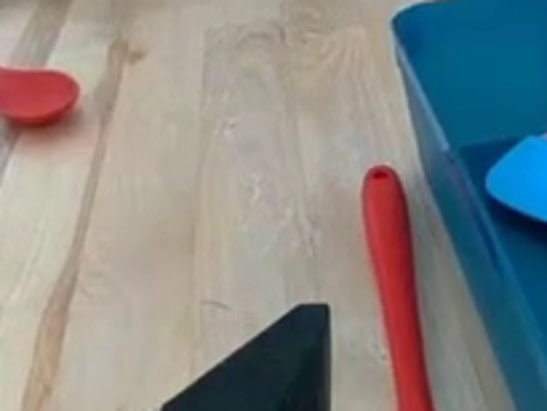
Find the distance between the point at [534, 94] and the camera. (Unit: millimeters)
366
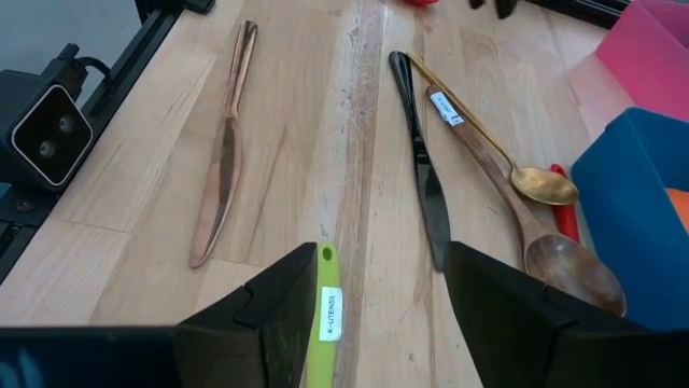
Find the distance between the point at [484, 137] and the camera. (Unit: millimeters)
319
